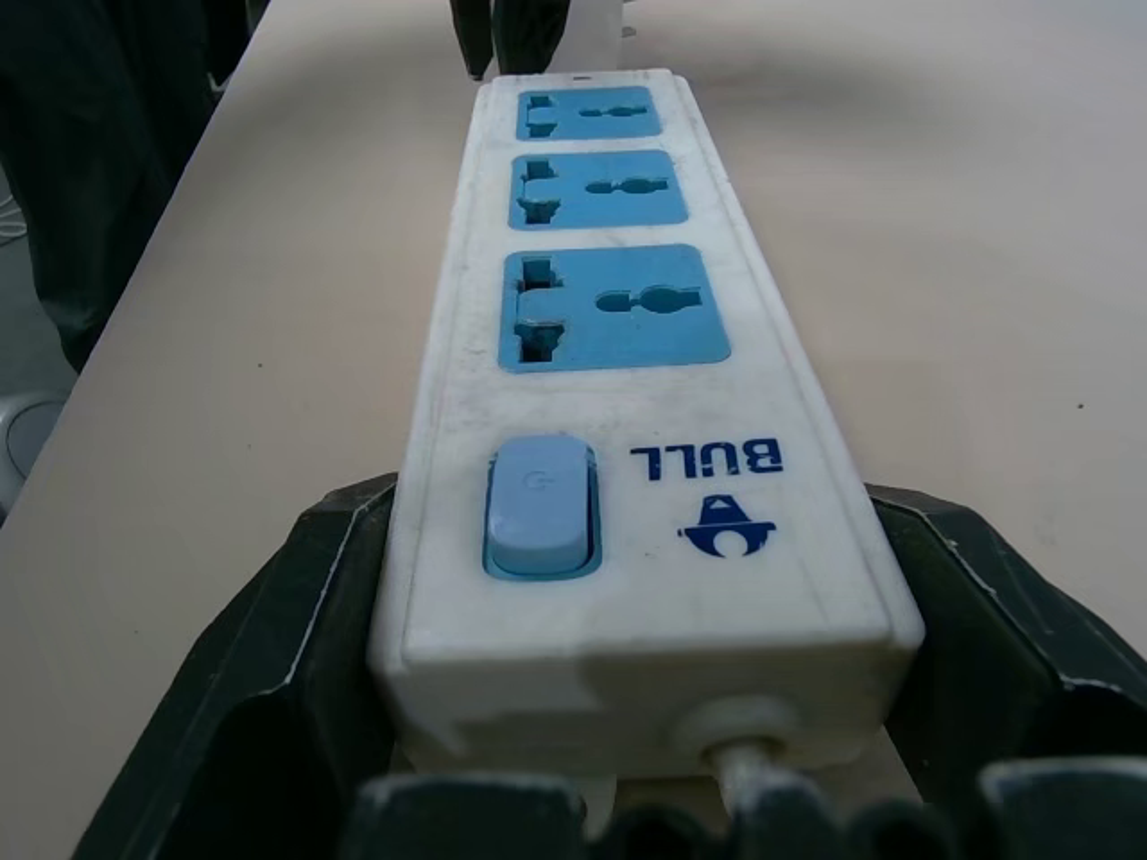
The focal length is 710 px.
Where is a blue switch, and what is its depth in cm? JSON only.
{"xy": [543, 475], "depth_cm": 7.4}
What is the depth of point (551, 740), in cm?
7.2
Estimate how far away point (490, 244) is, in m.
0.12
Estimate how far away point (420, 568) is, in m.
0.07
